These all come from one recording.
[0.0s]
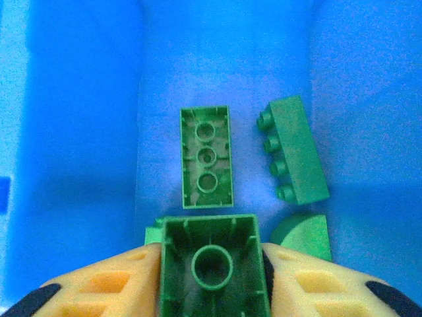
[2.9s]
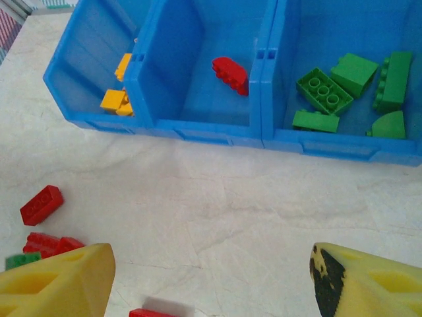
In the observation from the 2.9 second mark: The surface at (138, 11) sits forty-five centimetres from the camera.
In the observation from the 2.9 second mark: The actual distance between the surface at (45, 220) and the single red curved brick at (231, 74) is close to thirty-seven centimetres.
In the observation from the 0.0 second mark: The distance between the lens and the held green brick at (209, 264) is ten centimetres.
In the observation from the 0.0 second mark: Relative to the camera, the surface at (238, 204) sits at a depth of eighteen centimetres.
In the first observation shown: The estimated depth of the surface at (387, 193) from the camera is eleven centimetres.
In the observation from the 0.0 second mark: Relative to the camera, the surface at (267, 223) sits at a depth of eighteen centimetres.
